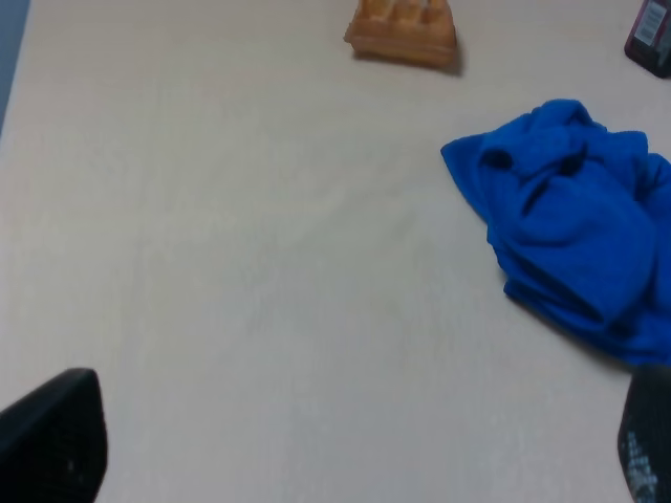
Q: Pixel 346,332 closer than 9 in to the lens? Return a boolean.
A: False
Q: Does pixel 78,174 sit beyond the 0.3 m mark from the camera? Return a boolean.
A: True
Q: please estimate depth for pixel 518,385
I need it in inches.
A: About 14.5 in from the camera.
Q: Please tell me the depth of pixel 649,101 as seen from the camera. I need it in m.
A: I'd estimate 0.475 m.
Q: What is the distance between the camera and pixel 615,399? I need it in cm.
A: Approximately 36.1 cm.
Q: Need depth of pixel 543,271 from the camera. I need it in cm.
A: The camera is 33.9 cm from pixel 543,271.
